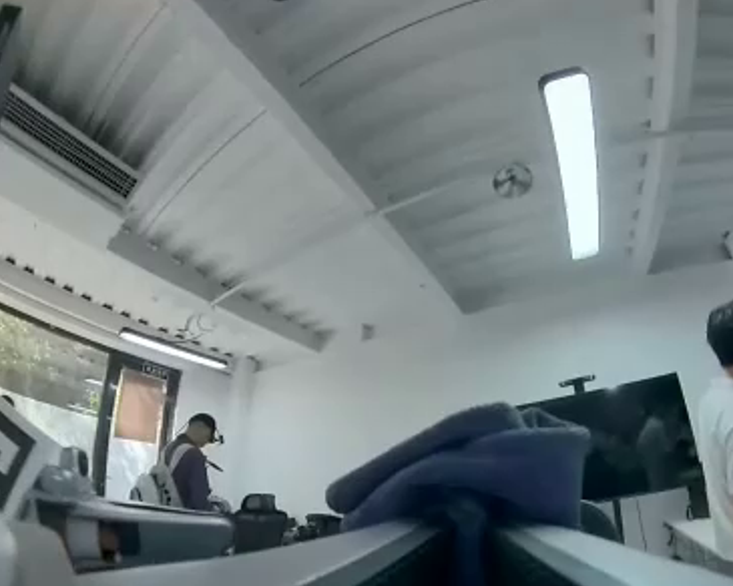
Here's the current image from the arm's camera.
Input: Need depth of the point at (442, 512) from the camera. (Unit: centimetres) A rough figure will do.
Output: From the viewpoint of this photo, the point at (442, 512) is 8 cm away.
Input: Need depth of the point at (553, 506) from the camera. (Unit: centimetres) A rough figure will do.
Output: From the viewpoint of this photo, the point at (553, 506) is 7 cm away.
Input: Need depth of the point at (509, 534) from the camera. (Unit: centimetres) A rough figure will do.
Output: From the viewpoint of this photo, the point at (509, 534) is 7 cm away.
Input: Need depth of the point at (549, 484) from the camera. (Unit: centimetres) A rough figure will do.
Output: From the viewpoint of this photo, the point at (549, 484) is 7 cm away.
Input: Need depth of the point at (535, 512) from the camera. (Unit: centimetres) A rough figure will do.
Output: From the viewpoint of this photo, the point at (535, 512) is 7 cm away.
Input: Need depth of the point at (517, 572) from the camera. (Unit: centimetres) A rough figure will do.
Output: From the viewpoint of this photo, the point at (517, 572) is 6 cm away.
